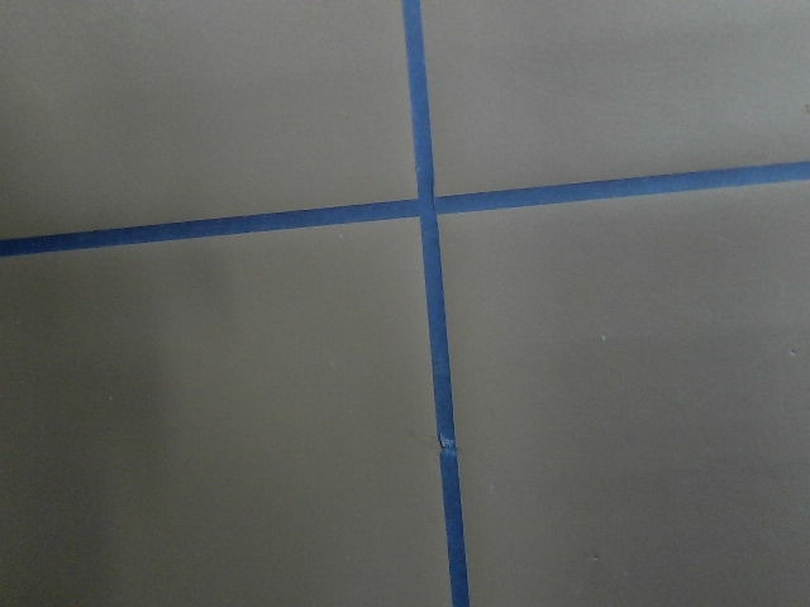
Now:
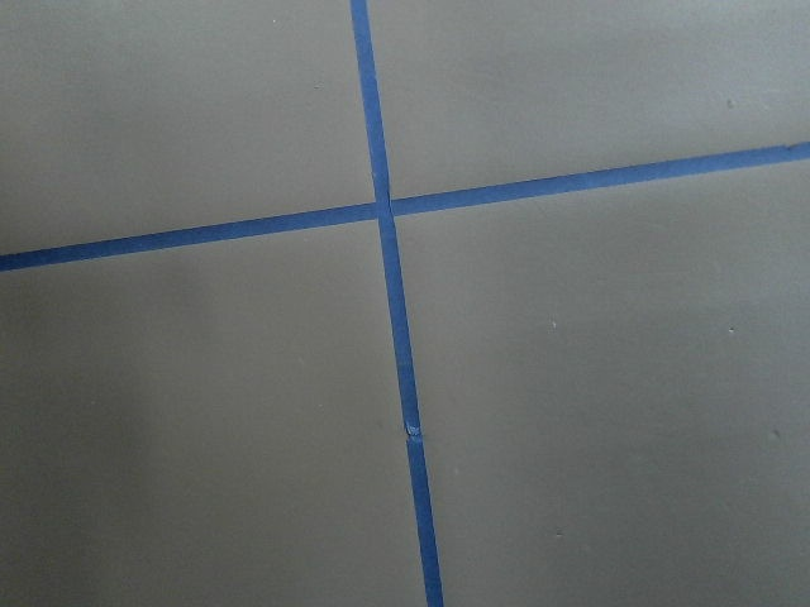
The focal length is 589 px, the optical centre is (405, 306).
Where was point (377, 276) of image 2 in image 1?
[416, 278]
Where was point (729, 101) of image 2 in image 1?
[807, 105]
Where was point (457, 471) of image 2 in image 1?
[492, 487]
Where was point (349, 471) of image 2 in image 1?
[378, 481]
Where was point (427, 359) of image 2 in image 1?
[465, 369]
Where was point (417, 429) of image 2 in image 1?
[451, 441]
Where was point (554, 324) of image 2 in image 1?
[604, 338]
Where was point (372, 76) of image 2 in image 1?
[420, 61]
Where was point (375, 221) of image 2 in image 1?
[416, 219]
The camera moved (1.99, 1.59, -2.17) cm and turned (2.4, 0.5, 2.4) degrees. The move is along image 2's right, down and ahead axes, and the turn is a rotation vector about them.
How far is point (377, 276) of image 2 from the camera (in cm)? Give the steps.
Match in image 1: (416, 278)
Lens distortion: small
With the camera's turn undone = (416, 278) rotated by (-2.4, -0.5, -2.4) degrees = (410, 302)
Disparity in x = 410 - 377 = 33 px
Pixels from centre = 410 - 405 = 5 px
Depth = (focal length * move right - pixels from centre * move ahead) / disparity = (589 * 1.99 - 5 * (-2.17)) / 33 = (1172.11 - (-10.85)) / 33 = 1182.96 / 33 = 35.8 cm
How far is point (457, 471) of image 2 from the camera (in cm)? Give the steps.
Match in image 1: (492, 487)
Lens distortion: small
With the camera's turn undone = (492, 487) rotated by (-2.4, -0.5, -2.4) degrees = (496, 510)
Disparity in x = 496 - 457 = 39 px
Pixels from centre = 496 - 405 = 91 px
Depth = (focal length * move right - pixels from centre * move ahead) / disparity = (589 * 1.99 - 91 * (-2.17)) / 39 = (1172.11 - (-197.47)) / 39 = 1369.58 / 39 = 35.1 cm
